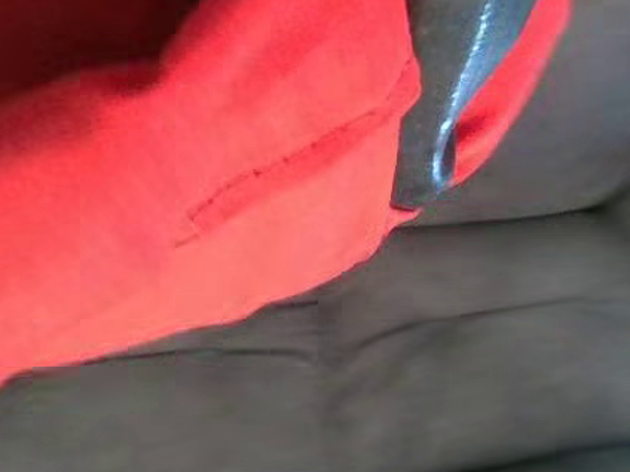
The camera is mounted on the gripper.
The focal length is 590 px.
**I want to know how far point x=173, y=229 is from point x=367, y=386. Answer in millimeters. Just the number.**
708

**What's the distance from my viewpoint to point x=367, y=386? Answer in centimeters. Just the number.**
74.1

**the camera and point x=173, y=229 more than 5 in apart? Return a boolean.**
false

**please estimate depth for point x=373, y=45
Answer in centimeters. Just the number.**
5.7

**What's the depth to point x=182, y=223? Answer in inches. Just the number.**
2.5

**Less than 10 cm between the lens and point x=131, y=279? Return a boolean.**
true

